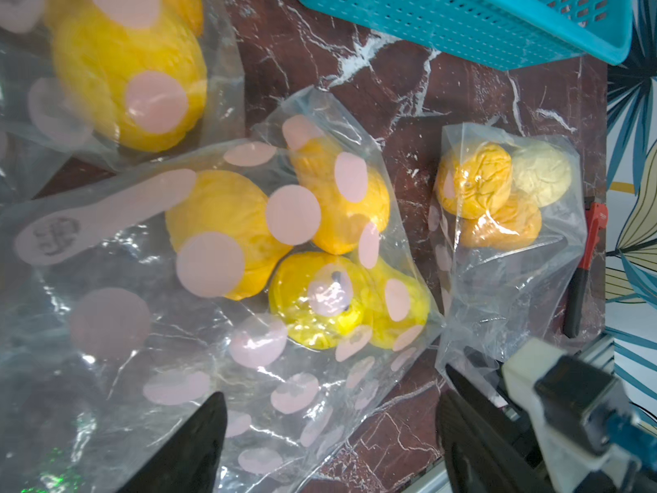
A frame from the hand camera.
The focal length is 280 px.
Input: Compute the depth of the bright yellow pear-shaped fruit located at (318, 299) in camera coordinates.
Output: 5.4 in.
Input: Compare the depth of point (518, 232) and point (454, 444); which is closer to the camera?
Output: Point (454, 444).
Input: If I'm looking through this camera, how far away is point (353, 373)?
Output: 7.1 in.
Input: What is the direct line distance between point (454, 444) and the bright yellow pear-shaped fruit located at (318, 299)?
Output: 3.0 in.
